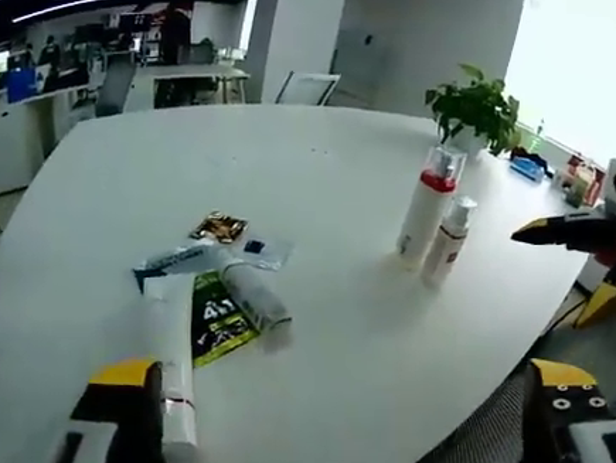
The spot at pixel (409, 395) and the spot at pixel (414, 211): which of them is farther from the lens? -> The spot at pixel (414, 211) is farther.
quick check: the spot at pixel (310, 155) or the spot at pixel (458, 53) closer to cam? -> The spot at pixel (310, 155) is closer to the camera.
Give me the depth of the spot at pixel (518, 361). Use centimetres. Roughly is fine. -> 26 cm.
Please report the distance between the lens and the spot at pixel (241, 112). Use centimetres. Roughly is fine. -> About 97 cm from the camera.
Depth to the spot at pixel (465, 21), please. Use centimetres. Roughly is fine. -> About 203 cm from the camera.
